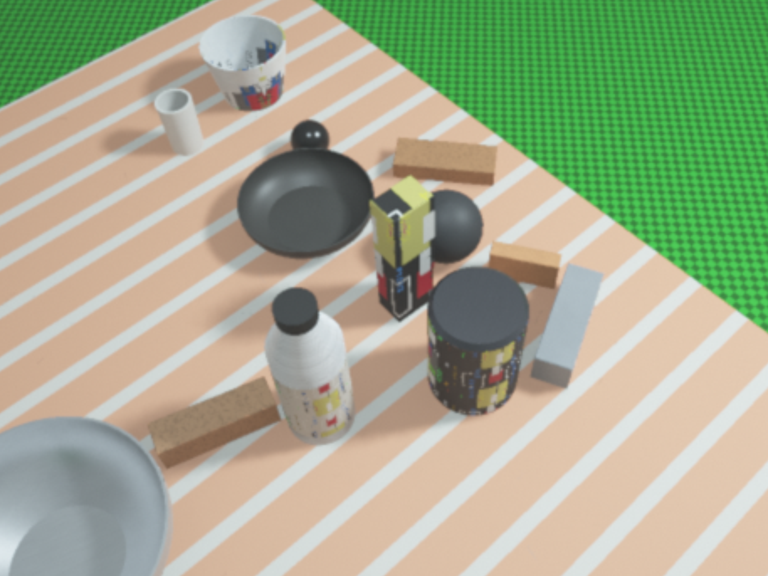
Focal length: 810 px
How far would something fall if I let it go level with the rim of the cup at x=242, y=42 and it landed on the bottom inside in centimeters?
6.2
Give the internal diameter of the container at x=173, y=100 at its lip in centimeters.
3.0
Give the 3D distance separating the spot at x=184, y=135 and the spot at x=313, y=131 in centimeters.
13.0
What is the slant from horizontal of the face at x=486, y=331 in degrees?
0
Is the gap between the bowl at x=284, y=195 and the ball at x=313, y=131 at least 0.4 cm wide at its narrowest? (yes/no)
yes
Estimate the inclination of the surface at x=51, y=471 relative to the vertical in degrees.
51
